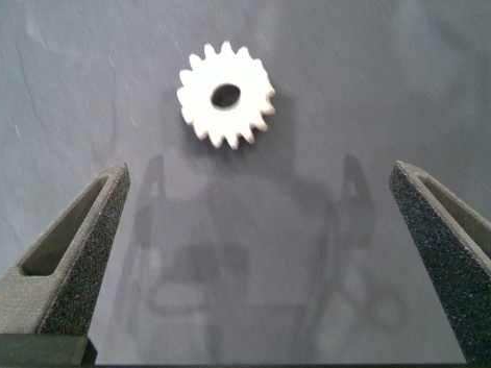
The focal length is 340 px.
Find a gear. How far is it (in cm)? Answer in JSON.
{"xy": [235, 111], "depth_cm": 15.7}
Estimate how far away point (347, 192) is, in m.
0.18
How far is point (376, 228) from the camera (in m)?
0.19
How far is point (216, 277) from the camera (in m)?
0.20
